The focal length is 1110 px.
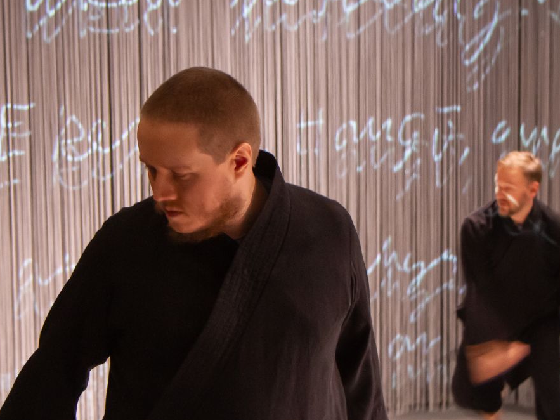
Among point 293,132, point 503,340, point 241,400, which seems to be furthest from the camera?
point 293,132

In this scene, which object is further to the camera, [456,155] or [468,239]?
[456,155]

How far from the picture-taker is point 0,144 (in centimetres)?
405

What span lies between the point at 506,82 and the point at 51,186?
2119 millimetres

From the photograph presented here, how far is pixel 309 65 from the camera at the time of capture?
182 inches

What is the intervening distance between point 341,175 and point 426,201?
0.46 m

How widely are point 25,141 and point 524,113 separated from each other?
2228 millimetres

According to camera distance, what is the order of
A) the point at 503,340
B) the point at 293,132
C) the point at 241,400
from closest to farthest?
the point at 241,400
the point at 503,340
the point at 293,132

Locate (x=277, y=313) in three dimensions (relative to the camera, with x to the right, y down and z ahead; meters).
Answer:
(0.00, 0.15, 1.59)

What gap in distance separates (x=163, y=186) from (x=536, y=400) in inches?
105

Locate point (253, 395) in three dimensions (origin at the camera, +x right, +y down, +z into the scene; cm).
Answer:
(-4, 26, 156)

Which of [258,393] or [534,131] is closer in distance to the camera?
[258,393]

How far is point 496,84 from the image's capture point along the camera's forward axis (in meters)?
5.05

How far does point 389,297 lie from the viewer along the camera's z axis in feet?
16.0

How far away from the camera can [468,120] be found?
503 cm

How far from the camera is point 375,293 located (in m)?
4.87

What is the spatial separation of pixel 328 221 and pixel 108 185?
2.61 m

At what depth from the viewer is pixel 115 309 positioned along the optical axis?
63.0 inches

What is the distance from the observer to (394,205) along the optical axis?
4885mm

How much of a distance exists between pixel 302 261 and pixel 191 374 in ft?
0.82

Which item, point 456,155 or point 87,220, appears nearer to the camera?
point 87,220

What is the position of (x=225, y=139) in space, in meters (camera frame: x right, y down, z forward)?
(-0.08, -0.10, 1.56)

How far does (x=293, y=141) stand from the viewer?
15.1 ft
